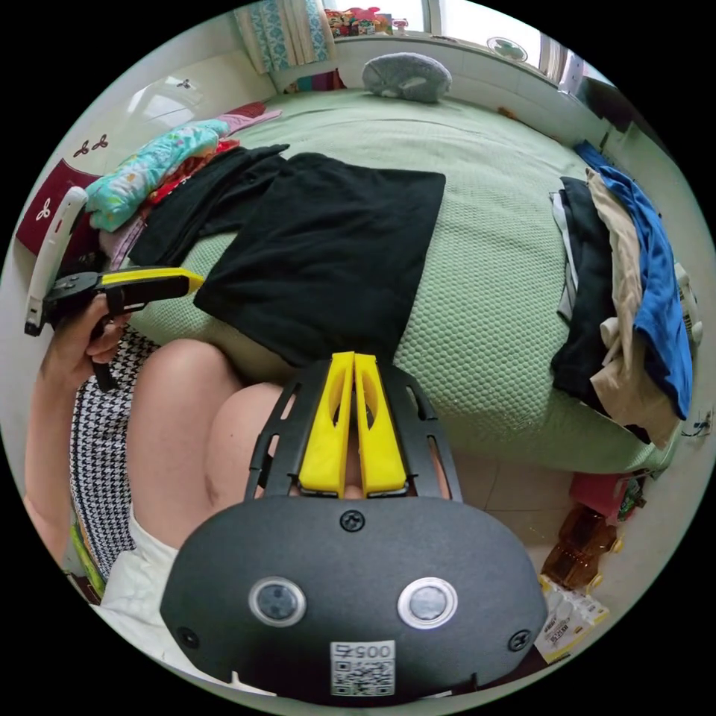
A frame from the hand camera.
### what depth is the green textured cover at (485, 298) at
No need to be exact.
19 cm

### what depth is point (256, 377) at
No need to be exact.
24 cm

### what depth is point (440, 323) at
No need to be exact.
19 cm

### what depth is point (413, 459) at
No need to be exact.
6 cm

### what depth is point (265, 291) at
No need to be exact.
21 cm

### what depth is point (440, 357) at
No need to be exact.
19 cm

